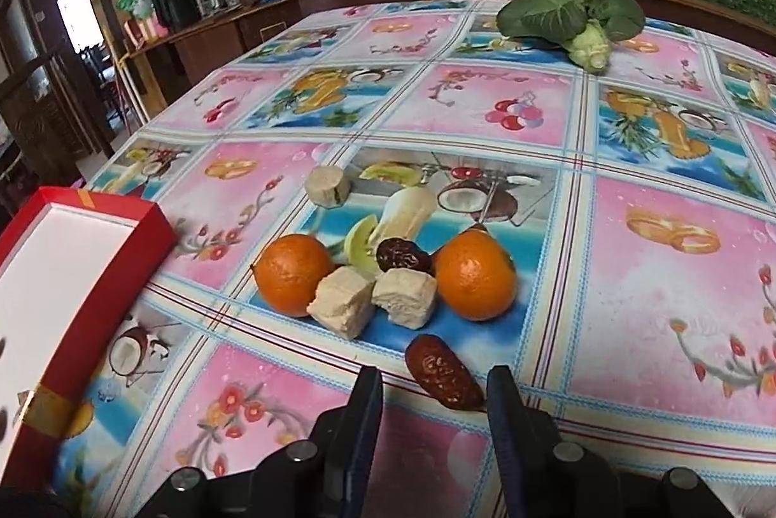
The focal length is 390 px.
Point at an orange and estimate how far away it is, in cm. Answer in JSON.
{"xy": [289, 270], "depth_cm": 14.1}
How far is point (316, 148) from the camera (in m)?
0.245
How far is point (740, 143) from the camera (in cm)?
21.8
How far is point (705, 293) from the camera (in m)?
0.145
